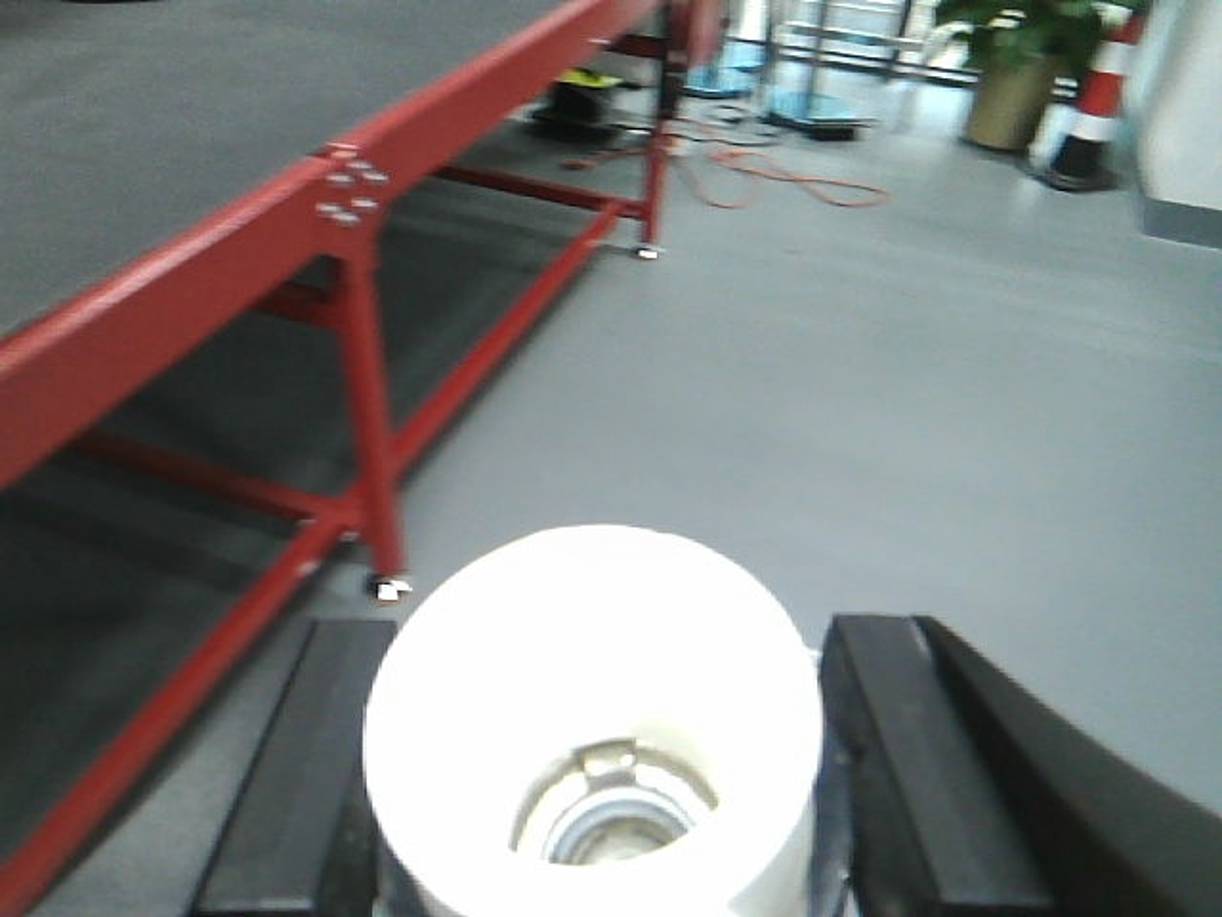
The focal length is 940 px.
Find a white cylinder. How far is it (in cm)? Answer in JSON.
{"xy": [587, 635], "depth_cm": 13.4}
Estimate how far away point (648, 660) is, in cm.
13.2
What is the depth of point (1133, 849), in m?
0.074
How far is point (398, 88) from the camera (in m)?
1.358
